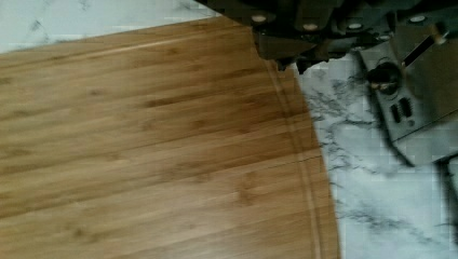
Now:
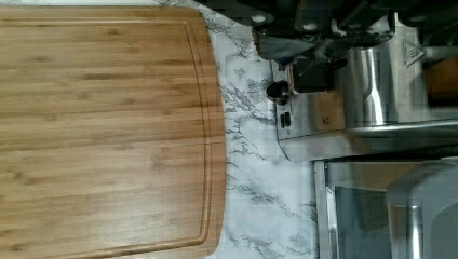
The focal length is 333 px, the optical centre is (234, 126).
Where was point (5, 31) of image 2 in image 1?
[55, 69]
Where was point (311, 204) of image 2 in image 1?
[449, 223]
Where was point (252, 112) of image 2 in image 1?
[345, 117]
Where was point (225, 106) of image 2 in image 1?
[311, 114]
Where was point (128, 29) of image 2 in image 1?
[186, 46]
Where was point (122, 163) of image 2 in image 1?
[202, 200]
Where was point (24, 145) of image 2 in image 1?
[85, 193]
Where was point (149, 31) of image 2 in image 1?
[210, 44]
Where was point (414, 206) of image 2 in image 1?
out of view
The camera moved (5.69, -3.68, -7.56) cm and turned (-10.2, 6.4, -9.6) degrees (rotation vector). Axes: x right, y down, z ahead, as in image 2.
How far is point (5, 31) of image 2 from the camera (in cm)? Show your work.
Match in image 1: (55, 69)
Lens distortion: small
With the camera's turn undone = (55, 69) rotated by (10.2, -6.4, 9.6) degrees = (10, -38)
Shift in y = -38 - 31 = -69 px
Pixels from centre = -38 - 126 = -164 px
Depth = (focal length * move down - pixels from centre * move ahead) / shift = (333 * (-3.68) - (-164) * (-7.56)) / (-69) = (-1225.44 - 1239.84) / (-69) = -2465.28 / (-69) = 35.7 cm
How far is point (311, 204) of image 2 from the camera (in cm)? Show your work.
Match in image 1: (449, 223)
Lens distortion: small
With the camera's turn undone = (449, 223) rotated by (10.2, -6.4, 9.6) degrees = (380, 186)
Shift in x = 380 - 311 = 69 px
Pixels from centre = 380 - 234 = 146 px
Depth = (focal length * move right - pixels from centre * move ahead) / shift = (333 * 5.69 - 146 * (-7.56)) / 69 = (1894.77 - (-1103.76)) / 69 = 2998.53 / 69 = 43.5 cm
